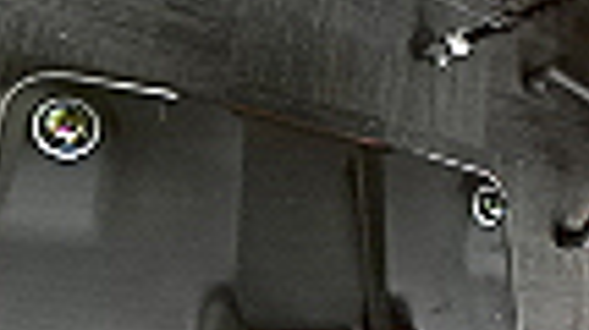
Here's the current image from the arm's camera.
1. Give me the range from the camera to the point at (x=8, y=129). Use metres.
Looks like 0.420 metres.
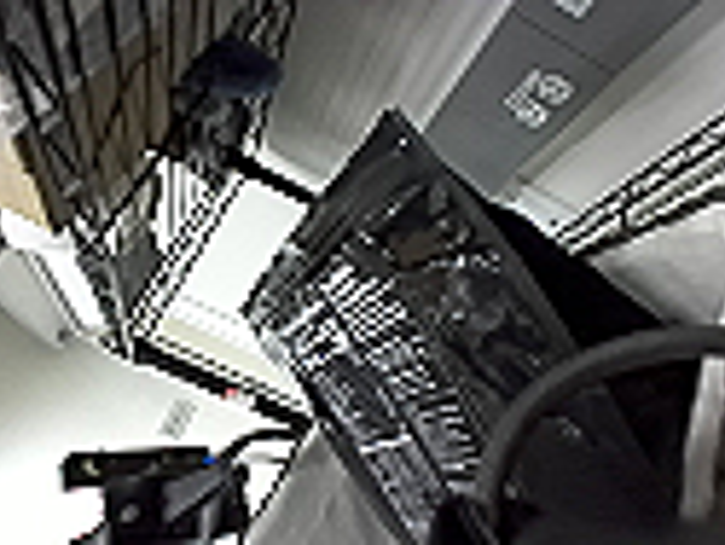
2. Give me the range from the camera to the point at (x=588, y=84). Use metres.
Looks like 0.480 metres.
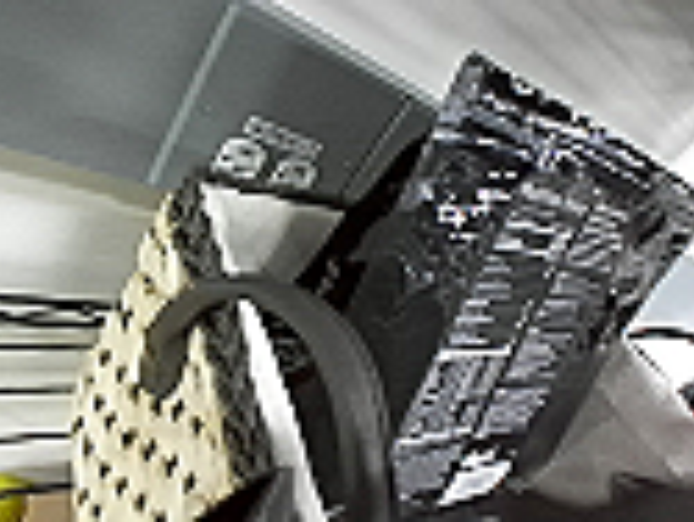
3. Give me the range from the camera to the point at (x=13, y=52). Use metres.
Looks like 0.248 metres.
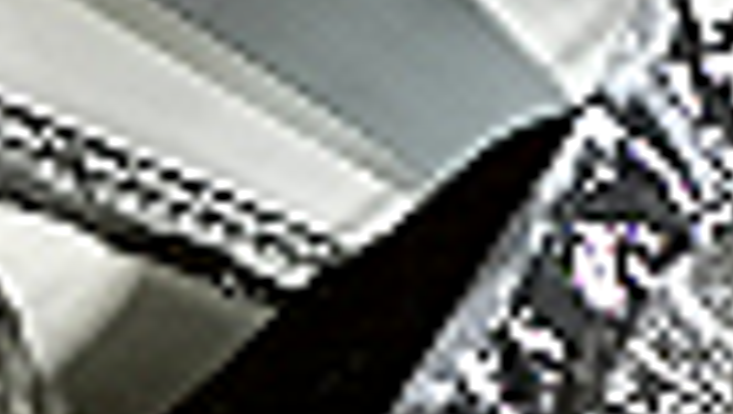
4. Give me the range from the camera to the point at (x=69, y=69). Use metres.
Looks like 0.637 metres.
